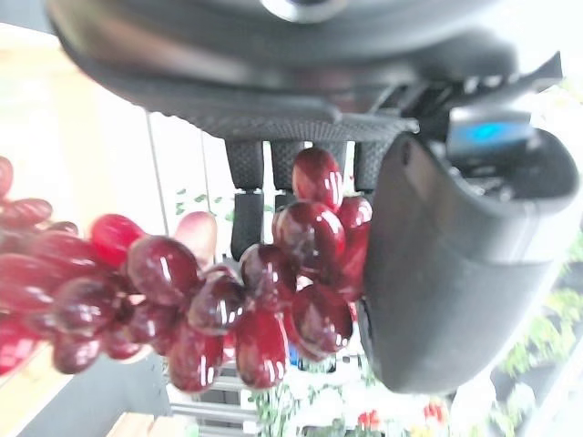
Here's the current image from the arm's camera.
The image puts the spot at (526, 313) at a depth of 2.9 inches.
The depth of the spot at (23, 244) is 5.1 inches.
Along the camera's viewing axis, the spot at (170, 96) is 2.4 inches out.
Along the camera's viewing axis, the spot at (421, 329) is 3.0 inches out.
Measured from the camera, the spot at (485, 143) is 2.6 inches away.
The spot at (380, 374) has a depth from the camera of 3.8 inches.
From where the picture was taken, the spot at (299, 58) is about 2.1 inches away.
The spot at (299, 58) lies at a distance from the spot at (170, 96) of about 1.2 inches.
